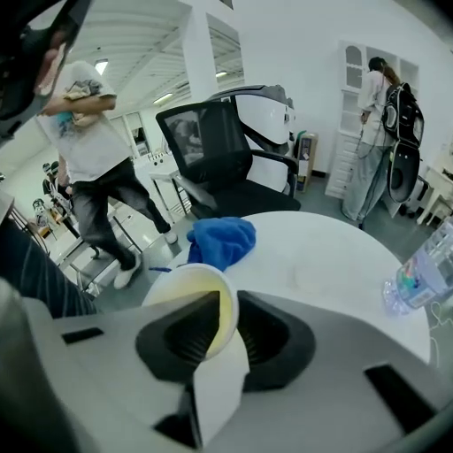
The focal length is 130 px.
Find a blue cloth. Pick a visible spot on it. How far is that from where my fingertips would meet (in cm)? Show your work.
Where the fingertips would meet: pixel (217, 288), depth ≈ 10.7 cm
Blue cloth: pixel (223, 241), depth ≈ 22.0 cm
Ahead = object depth − fingertip depth = 22.0 − 10.7 = 11.3 cm
Right of the fingertips ≈ 0.3 cm
Down from the fingertips ≈ -2.7 cm
Total distance = √(ahead² + right² + down²) = √(11.3² + 0.3² + (-2.7)²) = 11.6 cm
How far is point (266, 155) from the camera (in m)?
0.720
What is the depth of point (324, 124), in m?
1.251
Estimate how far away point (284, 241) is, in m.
0.236
